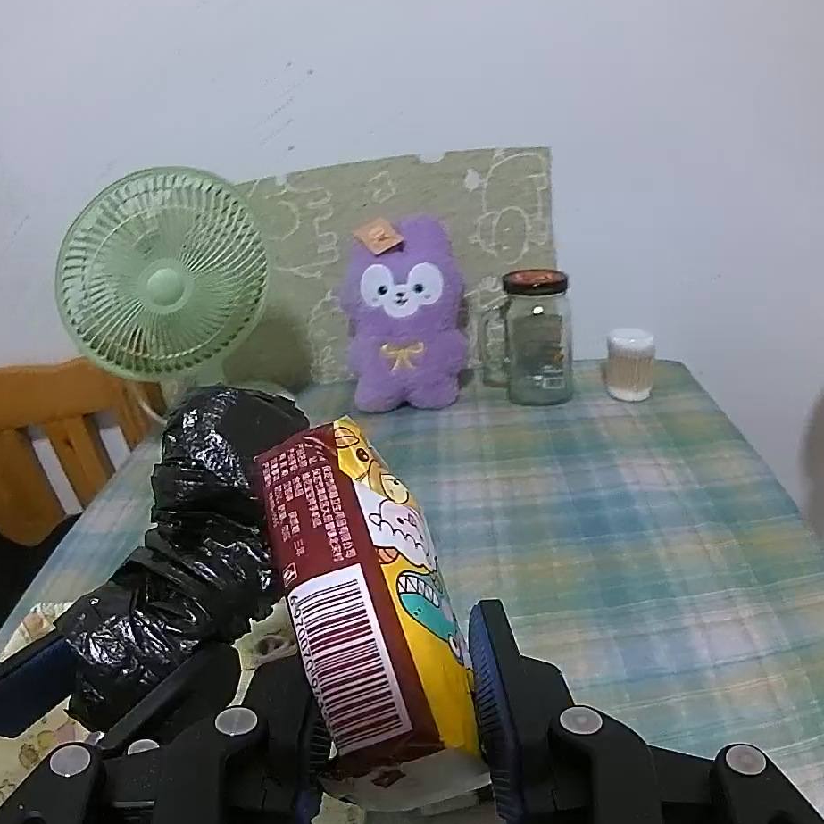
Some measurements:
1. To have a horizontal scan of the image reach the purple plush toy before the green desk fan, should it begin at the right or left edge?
Right
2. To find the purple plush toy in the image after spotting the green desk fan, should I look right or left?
Right
